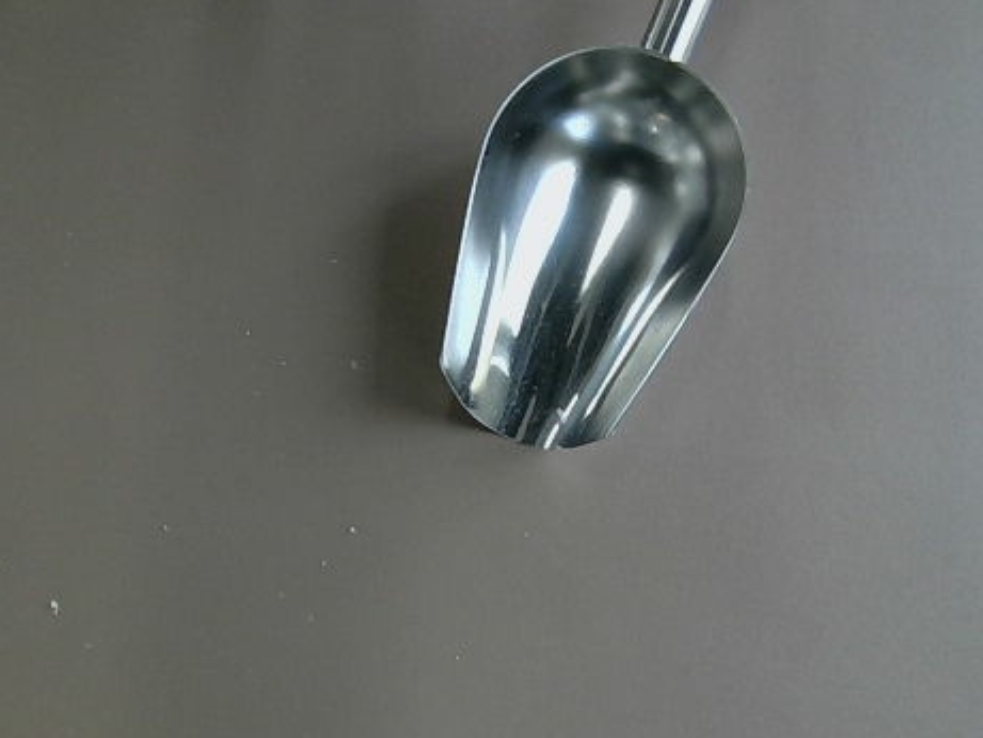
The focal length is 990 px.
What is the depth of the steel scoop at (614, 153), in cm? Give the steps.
Real span ≈ 9.4 cm
Edge pixels: (490, 129), (743, 179)
Span in pixels = √((743 - 490)² + (179 - 129)²) = 258 px
Depth = focal length · real span / span in pixels = 990 · 9.4 / 258 = 36.1 cm
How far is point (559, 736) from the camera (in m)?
0.364
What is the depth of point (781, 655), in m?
0.370
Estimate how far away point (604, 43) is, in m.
0.411
